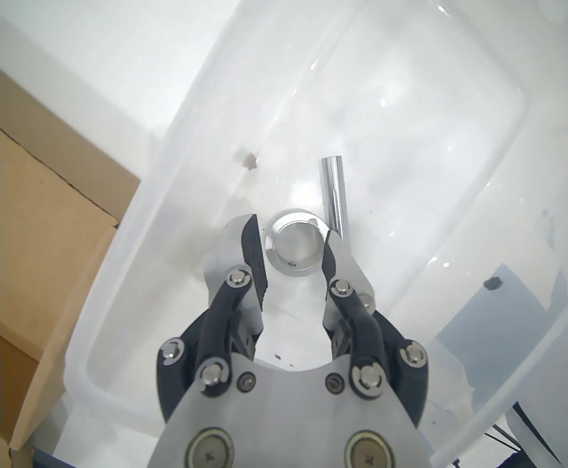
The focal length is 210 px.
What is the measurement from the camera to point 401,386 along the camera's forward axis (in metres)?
0.061

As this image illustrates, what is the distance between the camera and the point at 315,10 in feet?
0.440

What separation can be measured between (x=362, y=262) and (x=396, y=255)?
3.1cm

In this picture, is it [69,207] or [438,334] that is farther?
[438,334]

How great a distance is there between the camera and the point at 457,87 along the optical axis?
0.154 meters

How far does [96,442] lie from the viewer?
228 mm

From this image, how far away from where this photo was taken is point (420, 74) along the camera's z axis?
0.151 meters

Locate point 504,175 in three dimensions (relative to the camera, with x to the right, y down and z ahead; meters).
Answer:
(0.204, -0.052, 0.175)

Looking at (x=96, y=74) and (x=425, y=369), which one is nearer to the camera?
(x=425, y=369)

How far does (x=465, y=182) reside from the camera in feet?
0.574

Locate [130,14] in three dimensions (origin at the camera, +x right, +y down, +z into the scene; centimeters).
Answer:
(-10.6, -15.8, 13.7)

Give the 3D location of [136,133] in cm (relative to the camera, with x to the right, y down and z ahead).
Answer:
(-10.6, -7.6, 15.7)

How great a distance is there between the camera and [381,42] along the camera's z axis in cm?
14.4

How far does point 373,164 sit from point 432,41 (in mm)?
101

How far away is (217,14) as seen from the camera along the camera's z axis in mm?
137

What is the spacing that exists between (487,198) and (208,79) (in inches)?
9.89

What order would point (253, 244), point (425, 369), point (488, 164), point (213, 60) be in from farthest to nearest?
1. point (488, 164)
2. point (213, 60)
3. point (253, 244)
4. point (425, 369)

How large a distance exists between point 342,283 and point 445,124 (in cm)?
16.7

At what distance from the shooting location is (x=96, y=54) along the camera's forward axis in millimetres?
146

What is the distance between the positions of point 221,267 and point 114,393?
0.784ft

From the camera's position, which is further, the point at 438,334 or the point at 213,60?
the point at 438,334

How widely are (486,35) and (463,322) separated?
0.855 feet

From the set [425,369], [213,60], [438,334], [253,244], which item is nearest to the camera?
[425,369]
